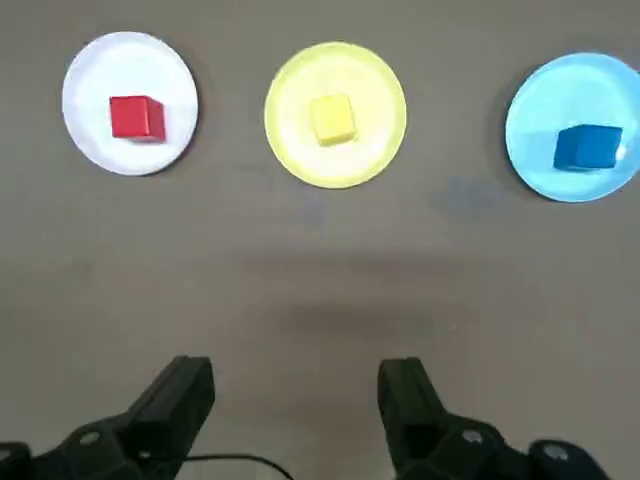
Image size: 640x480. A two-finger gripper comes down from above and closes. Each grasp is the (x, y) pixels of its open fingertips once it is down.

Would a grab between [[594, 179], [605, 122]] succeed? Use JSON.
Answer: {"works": true}

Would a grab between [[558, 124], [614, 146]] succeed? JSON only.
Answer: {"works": true}

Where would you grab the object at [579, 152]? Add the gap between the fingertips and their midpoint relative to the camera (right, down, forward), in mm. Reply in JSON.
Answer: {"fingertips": [[564, 183], [585, 114]], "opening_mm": 90, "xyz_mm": [325, -123, 495]}

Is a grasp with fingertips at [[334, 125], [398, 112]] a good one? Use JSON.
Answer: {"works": false, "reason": "finger_hits_object"}

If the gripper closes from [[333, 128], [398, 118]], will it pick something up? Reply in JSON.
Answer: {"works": false, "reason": "finger_hits_object"}

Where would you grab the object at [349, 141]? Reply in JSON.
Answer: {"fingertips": [[306, 129], [360, 117]]}

